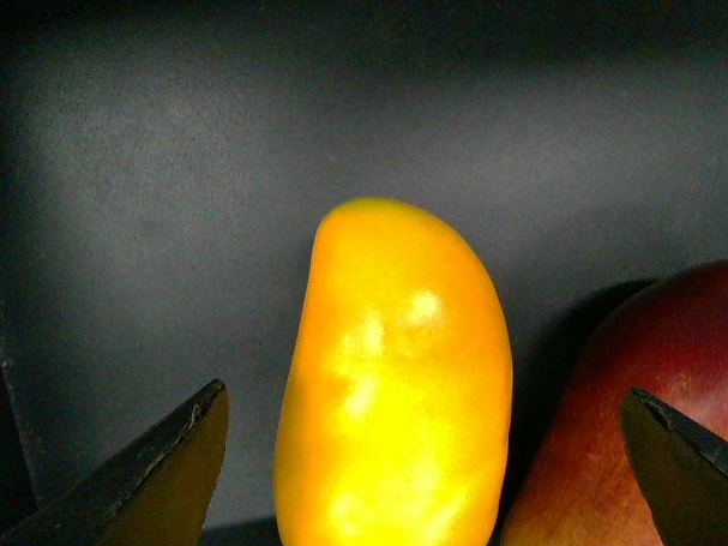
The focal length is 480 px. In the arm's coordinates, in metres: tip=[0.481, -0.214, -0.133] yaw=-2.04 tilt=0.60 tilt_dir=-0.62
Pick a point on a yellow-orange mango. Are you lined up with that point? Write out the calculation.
Yellow-orange mango: at (391, 396)
Going straight down, the gripper lands at: (417, 397)
Offset right in the image ~ -0.005 m
Offset up in the image ~ 0.000 m
Image right, in the arm's axes = (cos(yaw), sin(yaw)) = (cos(-2.04), sin(-2.04)) = (-0.452, -0.892)
Image up, in the arm's axes = (-sin(yaw), cos(yaw)) = (0.892, -0.452)
Move = offset right * image right + offset up * image up = -0.005 * (-0.452, -0.892) + 0.000 * (0.892, -0.452) = (0.002, 0.004) m
Goal = tip + move = (0.481, -0.214) + (0.002, 0.004) = (0.483, -0.210) m
Distance to move = sqrt(0.002**2 + 0.004**2) = 0.004 m
Lined up (within 0.02 m)? 0.004 < 0.02, so yes
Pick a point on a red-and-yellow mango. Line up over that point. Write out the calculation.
Red-and-yellow mango: at (588, 456)
Going straight down, the gripper lands at: (417, 397)
Offset right in the image ~ 0.049 m
Offset up in the image ~ -0.018 m
Image right, in the arm's axes = (cos(yaw), sin(yaw)) = (cos(-2.04), sin(-2.04)) = (-0.452, -0.892)
Image up, in the arm's axes = (-sin(yaw), cos(yaw)) = (0.892, -0.452)
Move = offset right * image right + offset up * image up = 0.049 * (-0.452, -0.892) + (-0.018) * (0.892, -0.452) = (-0.038, -0.036) m
Goal = tip + move = (0.481, -0.214) + (-0.038, -0.036) = (0.443, -0.250) m
Distance to move = sqrt((-0.038)**2 + (-0.036)**2) = 0.052 m
Lined up before moving (within 0.02 m)? 0.052 >= 0.02, so no
